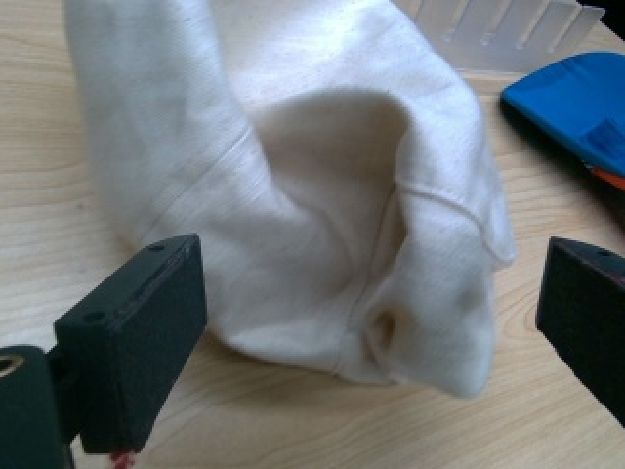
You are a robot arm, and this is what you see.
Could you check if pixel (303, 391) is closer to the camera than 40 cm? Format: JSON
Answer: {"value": true}
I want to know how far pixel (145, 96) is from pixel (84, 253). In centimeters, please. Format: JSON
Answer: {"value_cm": 8.4}
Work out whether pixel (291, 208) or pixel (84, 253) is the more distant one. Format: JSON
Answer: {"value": "pixel (84, 253)"}
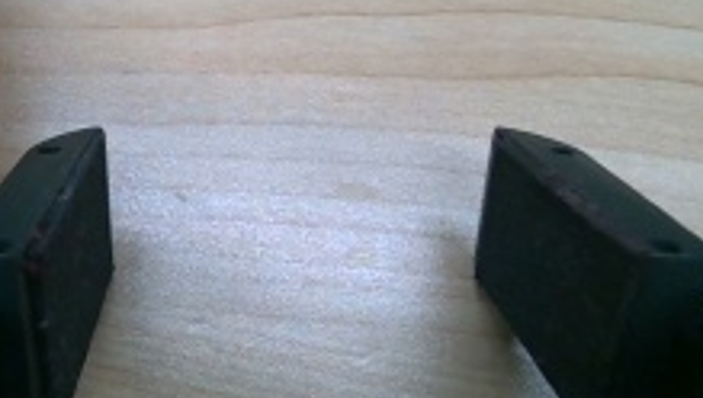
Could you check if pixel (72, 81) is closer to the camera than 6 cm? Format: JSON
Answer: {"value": false}
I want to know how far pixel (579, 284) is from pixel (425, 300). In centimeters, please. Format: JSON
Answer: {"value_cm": 3.9}
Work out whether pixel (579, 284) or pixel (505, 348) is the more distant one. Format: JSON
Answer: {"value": "pixel (505, 348)"}
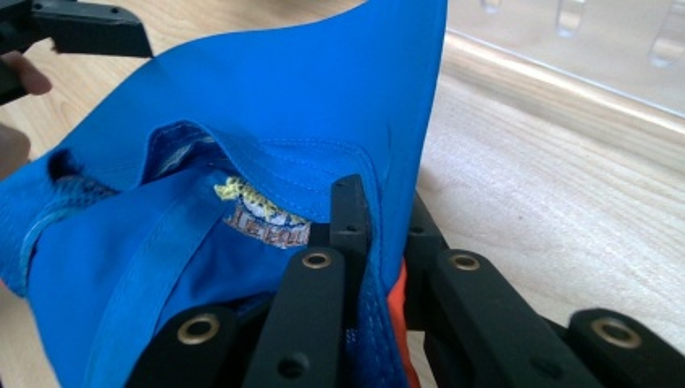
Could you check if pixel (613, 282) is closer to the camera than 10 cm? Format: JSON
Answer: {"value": false}
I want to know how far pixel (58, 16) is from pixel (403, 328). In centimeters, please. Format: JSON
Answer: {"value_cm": 18.1}
